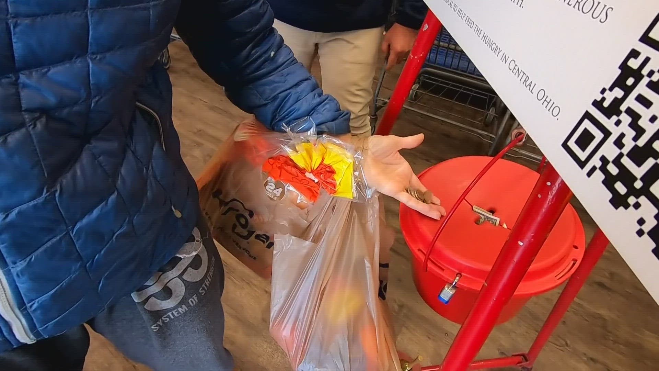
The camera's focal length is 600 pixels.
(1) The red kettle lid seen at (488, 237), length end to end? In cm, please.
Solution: 28.0 cm
